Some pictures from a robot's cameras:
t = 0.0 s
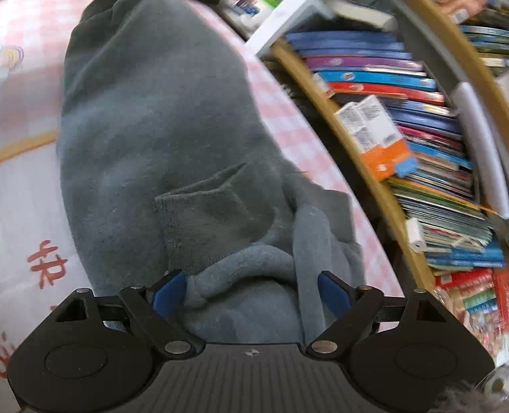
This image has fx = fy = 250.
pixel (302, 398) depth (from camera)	0.038 meters
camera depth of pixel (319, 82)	0.425 meters
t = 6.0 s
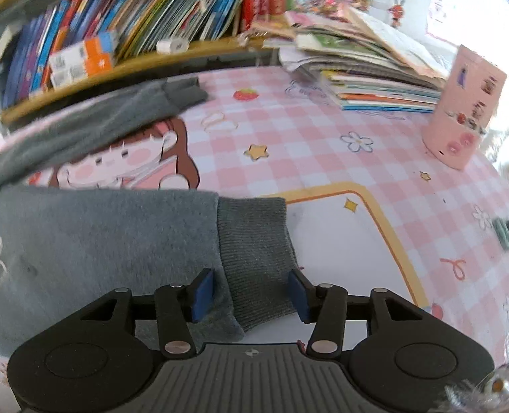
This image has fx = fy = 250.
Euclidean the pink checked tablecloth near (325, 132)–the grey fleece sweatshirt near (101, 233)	0.262 meters
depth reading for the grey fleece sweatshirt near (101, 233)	0.156 meters
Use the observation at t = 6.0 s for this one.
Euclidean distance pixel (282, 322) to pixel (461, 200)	0.264 meters
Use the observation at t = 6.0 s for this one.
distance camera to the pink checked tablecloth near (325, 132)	0.288 meters
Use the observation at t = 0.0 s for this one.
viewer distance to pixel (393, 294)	0.359 meters
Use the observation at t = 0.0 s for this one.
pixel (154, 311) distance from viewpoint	0.070 meters
